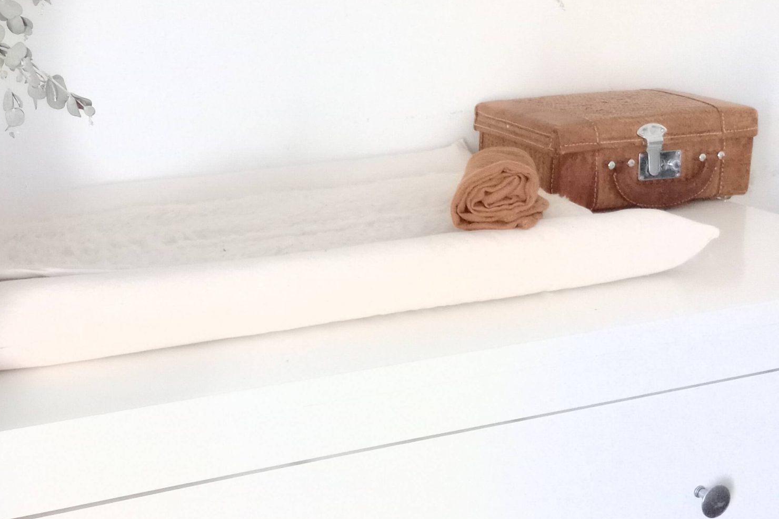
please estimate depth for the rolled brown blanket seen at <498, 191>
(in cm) Approx. 143.2 cm
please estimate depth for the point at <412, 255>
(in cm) Approx. 136.8 cm
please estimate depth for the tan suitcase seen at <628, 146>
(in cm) Approx. 164.5 cm
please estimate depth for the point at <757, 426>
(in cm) Approx. 145.4 cm
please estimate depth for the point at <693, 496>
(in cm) Approx. 145.3 cm
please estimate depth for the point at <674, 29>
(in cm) Approx. 189.5 cm
